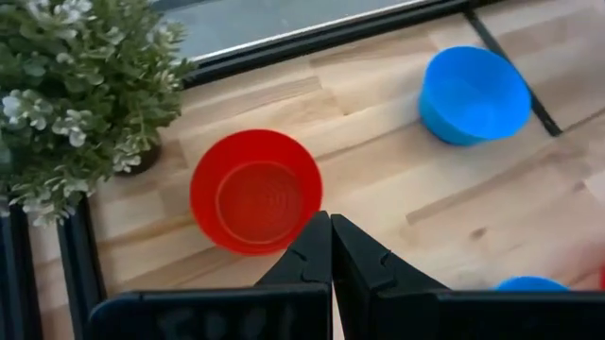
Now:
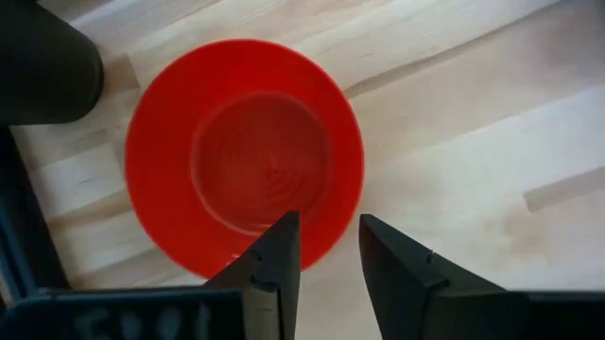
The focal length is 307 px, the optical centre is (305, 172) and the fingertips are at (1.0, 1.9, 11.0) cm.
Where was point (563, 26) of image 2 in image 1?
[411, 135]
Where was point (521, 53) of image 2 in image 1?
[394, 146]
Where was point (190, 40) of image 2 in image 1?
[220, 132]
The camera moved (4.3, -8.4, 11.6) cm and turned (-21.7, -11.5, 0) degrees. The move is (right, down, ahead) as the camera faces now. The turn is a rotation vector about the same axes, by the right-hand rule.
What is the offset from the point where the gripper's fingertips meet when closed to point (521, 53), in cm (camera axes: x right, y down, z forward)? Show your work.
In image 1: (394, 146)
Lens distortion: small
Without the rotation = (394, 146) rotated by (21.7, 11.5, 0) degrees = (483, 10)
Parallax in y = 10 - 53 = -43 px
Pixels from centre = 10 - 172 = -162 px
Depth = (focal length * move down - pixels from centre * move ahead) / parallax = (307 * (-8.4) - (-162) * 11.6) / (-43) = (-2578.8 - (-1879.2)) / (-43) = -699.6 / (-43) = 16.3 cm
Right of the camera: about 11.6 cm
Down from the camera: about -6.4 cm
From the fingertips = (right, down, depth) - fingertips = (11.6, -6.4, 16.3) - (1.0, 1.9, 11.0) = (10.6, -8.3, 5.3) cm
Between the fingers? no
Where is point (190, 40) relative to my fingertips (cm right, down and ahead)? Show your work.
In image 1: (220, 132)
Lens distortion: small
Without the rotation = (220, 132) rotated by (21.7, 11.5, 0) degrees = (278, 5)
Parallax in x = 278 - 190 = 88 px
Pixels from centre = 278 - 305 = -27 px
Depth = (focal length * move right - pixels from centre * move ahead) / parallax = (307 * 4.3 - (-27) * 11.6) / 88 = (1320.1 - (-313.2)) / 88 = 1633.3 / 88 = 18.6 cm
Right of the camera: about -7.0 cm
Down from the camera: about -8.1 cm
From the fingertips = (right, down, depth) - fingertips = (-7.0, -8.1, 18.6) - (1.0, 1.9, 11.0) = (-8.0, -10.0, 7.6) cm
Between the fingers? no
